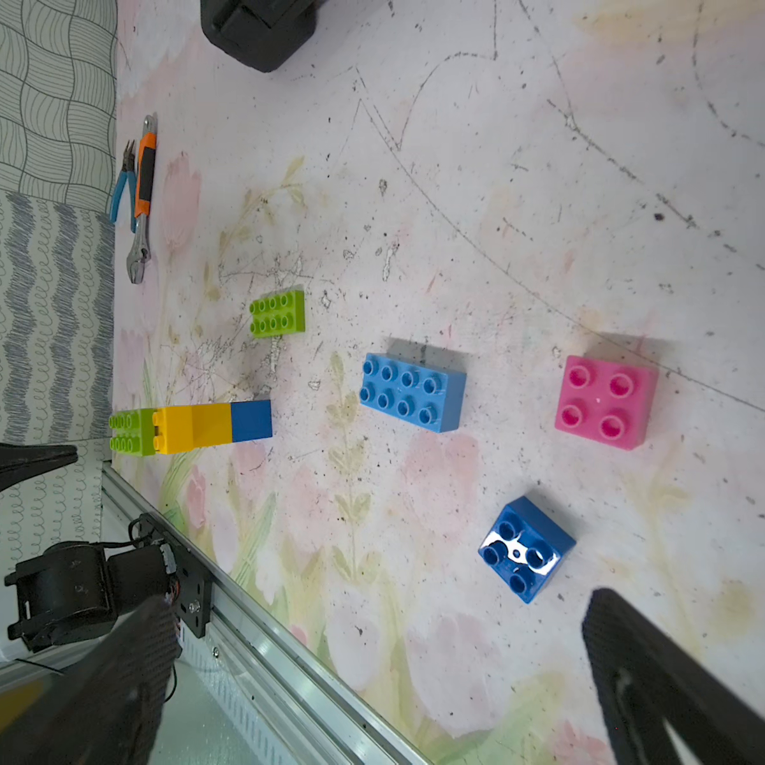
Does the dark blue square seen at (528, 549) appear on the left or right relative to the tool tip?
That's right.
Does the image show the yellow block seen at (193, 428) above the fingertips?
Yes.
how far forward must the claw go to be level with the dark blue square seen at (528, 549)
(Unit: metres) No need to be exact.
Roughly 0.08 metres.
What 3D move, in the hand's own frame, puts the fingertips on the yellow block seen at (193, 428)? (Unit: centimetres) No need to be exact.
It's 14 centimetres left, 9 centimetres down and 20 centimetres forward.
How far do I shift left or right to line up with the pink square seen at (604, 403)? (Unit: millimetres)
My estimate is 95 millimetres right.
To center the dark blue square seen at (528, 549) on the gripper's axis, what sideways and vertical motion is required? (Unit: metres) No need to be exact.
Move 0.07 metres right and 0.07 metres down.
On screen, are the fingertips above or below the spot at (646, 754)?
In the 2D image, the fingertips are above the spot at (646, 754).
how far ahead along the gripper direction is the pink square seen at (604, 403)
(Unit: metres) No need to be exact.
That'd be 0.09 metres.
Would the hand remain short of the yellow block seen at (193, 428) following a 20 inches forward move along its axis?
No.
